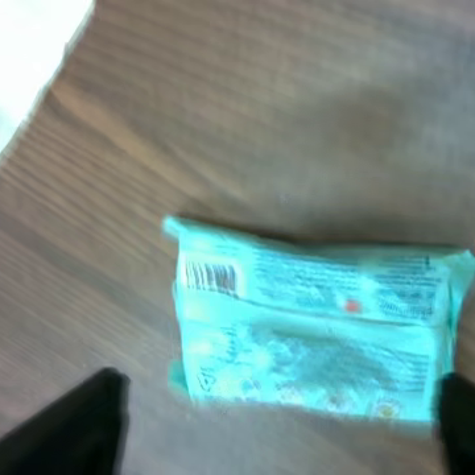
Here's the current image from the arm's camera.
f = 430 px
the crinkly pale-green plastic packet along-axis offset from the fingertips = 7.0 centimeters.
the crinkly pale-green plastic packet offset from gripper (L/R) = 1.1 centimeters right.
